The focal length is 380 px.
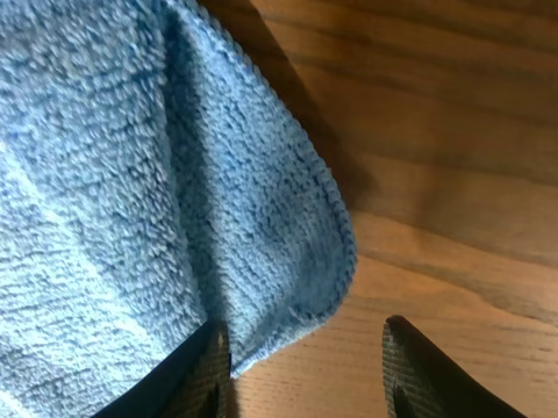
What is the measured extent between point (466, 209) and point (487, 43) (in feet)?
0.15

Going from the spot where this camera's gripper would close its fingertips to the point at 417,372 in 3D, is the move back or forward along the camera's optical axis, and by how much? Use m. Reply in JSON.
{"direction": "back", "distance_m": 0.028}

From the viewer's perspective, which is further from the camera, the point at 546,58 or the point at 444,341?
the point at 444,341

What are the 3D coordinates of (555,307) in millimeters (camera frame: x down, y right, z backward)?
(33, 93, -121)

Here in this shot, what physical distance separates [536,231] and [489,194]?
0.069 feet

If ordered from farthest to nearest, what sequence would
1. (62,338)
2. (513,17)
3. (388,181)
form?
(62,338) > (388,181) > (513,17)

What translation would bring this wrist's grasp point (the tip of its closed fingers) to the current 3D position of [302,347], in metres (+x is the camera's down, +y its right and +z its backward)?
(0.017, 0.003, -0.043)

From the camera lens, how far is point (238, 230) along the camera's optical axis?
10.9 cm

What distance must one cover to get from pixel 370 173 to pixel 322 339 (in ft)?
0.22

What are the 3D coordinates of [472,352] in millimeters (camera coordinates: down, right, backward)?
(53, 71, -134)

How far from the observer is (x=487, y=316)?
0.410 feet

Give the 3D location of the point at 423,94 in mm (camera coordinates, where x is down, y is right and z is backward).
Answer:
(-28, 36, -91)

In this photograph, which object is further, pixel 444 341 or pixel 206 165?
pixel 444 341

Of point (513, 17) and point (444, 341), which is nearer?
point (513, 17)

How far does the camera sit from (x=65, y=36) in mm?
83

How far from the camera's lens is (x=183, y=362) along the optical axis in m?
0.07

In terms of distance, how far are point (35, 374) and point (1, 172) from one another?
0.255ft

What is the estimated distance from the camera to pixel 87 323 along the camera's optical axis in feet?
0.41

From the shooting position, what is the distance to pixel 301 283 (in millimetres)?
109

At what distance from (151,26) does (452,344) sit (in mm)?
136

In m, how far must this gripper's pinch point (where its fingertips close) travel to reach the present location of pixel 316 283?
0.02

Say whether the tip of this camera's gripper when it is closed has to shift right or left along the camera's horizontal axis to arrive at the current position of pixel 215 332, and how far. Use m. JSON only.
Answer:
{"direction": "left", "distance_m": 0.019}

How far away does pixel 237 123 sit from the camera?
94mm

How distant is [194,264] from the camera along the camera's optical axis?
0.12 meters

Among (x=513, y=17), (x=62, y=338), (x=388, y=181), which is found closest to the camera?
(x=513, y=17)

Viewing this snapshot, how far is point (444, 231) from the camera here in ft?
0.36

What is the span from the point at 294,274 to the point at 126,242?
48mm
